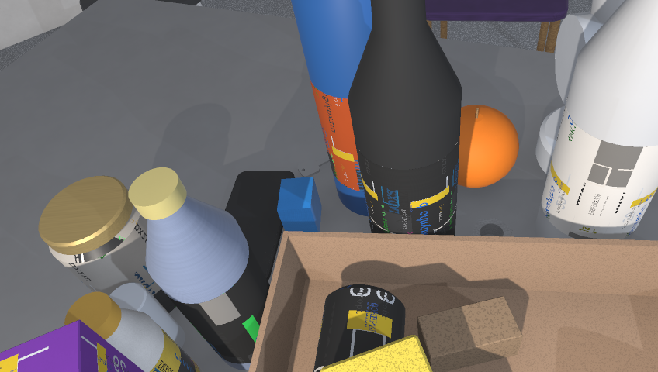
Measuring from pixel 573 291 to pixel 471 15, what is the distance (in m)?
1.27

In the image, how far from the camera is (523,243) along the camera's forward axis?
0.37 metres

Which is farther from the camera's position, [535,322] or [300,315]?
[300,315]

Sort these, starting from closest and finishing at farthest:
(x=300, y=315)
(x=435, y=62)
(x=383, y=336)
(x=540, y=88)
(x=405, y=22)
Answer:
(x=405, y=22) < (x=435, y=62) < (x=383, y=336) < (x=300, y=315) < (x=540, y=88)

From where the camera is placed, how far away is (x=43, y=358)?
0.26m

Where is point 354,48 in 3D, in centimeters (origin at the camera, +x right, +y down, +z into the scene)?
(1.9, -9.8, 34.7)

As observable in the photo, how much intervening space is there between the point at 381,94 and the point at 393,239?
0.13m

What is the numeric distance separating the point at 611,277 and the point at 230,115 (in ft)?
1.54

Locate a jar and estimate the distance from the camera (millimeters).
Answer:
(99, 236), 367 millimeters

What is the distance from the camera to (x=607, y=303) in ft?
1.30

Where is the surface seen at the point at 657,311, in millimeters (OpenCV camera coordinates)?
(261, 100, 386)

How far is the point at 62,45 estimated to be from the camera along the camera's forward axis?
855 millimetres

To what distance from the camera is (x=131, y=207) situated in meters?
0.39

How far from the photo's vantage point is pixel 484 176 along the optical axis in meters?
0.46

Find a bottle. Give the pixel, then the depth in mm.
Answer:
[202, 264], 305 mm

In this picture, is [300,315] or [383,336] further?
[300,315]

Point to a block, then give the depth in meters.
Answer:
(299, 204), 0.462 meters

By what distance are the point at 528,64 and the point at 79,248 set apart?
541mm

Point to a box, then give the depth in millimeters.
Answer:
(469, 335), 362 millimeters

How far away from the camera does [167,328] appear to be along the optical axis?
0.41 metres

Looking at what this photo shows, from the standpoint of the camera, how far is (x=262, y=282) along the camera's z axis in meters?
0.37
